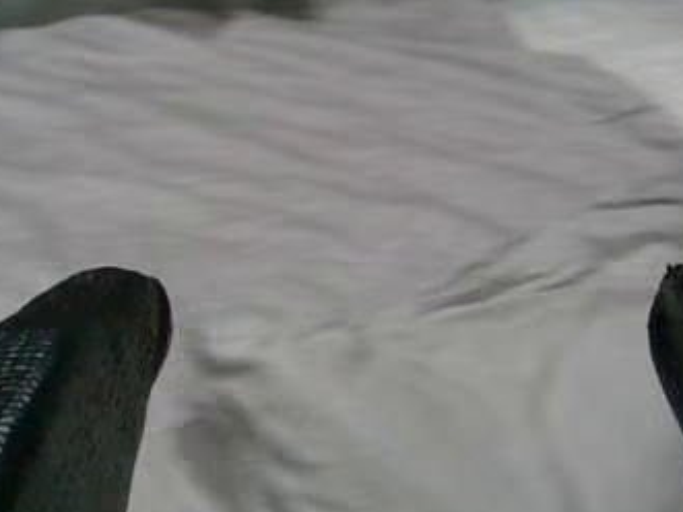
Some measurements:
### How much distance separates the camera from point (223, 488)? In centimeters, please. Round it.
Roughly 47 centimeters from the viewpoint.

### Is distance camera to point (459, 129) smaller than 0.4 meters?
No.

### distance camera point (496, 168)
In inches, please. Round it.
Looks like 31 inches.

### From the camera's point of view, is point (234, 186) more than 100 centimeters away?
No.

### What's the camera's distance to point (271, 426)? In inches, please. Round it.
The camera is 17 inches from point (271, 426).

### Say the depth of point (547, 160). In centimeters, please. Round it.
That's 80 centimeters.

